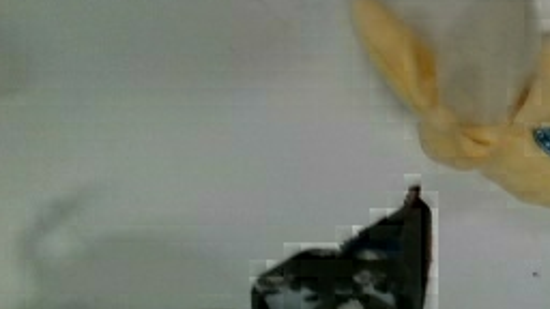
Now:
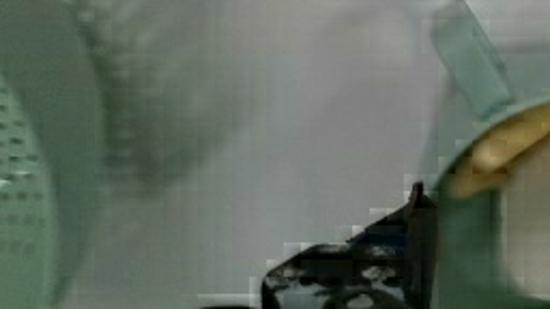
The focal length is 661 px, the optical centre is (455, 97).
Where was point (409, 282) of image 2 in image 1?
on the gripper
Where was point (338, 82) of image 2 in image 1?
out of view
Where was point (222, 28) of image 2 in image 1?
out of view
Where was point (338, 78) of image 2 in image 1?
out of view
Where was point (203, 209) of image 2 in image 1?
out of view
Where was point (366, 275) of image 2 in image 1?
on the gripper
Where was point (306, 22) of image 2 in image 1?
out of view
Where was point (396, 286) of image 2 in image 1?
on the gripper
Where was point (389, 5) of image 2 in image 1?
out of view
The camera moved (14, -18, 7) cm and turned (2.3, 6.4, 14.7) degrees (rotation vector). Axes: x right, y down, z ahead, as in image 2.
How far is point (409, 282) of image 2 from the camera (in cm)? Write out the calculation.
In image 1: it moves with the camera, so can't triangulate
Depth by eye ≈ 11.4 cm
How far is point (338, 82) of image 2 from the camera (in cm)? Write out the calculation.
In image 1: out of view, so can't triangulate
Depth by eye ≈ 25.5 cm
